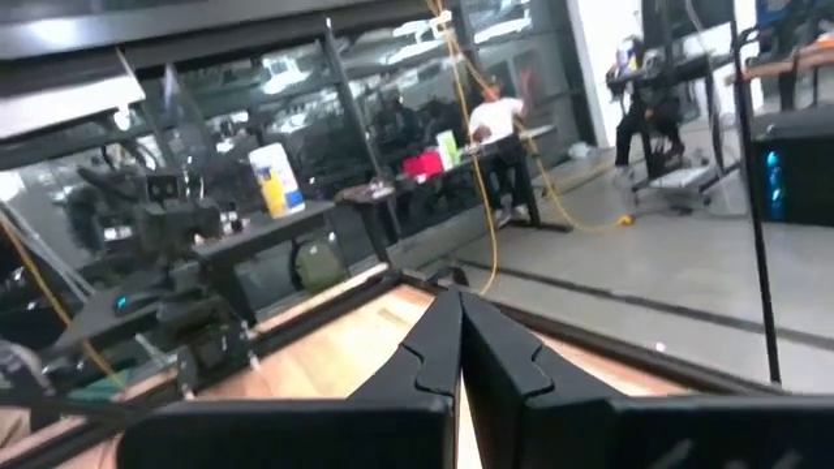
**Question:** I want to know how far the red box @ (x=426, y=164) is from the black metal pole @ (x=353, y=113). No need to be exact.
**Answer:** 152 centimeters

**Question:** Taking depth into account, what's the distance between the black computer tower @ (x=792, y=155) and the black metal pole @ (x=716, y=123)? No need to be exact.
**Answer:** 129 centimeters

